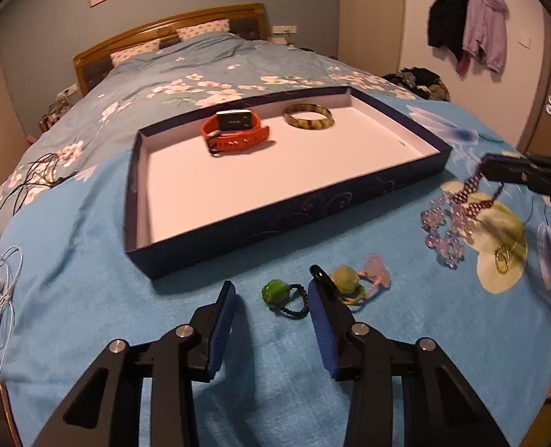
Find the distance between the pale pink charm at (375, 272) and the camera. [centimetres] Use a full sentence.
The pale pink charm at (375, 272) has a depth from the camera of 12.4 cm.
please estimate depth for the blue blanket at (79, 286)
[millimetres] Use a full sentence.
The blue blanket at (79, 286) appears at a camera distance of 125 mm.
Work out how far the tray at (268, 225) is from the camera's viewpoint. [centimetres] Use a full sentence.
Relative to the camera, the tray at (268, 225) sits at a depth of 14.3 cm.
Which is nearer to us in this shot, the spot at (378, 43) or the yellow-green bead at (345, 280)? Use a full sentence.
Depth-wise, of the spot at (378, 43) and the yellow-green bead at (345, 280), the nearer is the yellow-green bead at (345, 280).
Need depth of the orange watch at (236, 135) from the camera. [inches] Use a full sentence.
Looking through the camera, the orange watch at (236, 135) is about 8.2 in away.
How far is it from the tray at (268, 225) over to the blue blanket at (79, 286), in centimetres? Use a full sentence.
The blue blanket at (79, 286) lies at a distance from the tray at (268, 225) of about 15.2 cm.
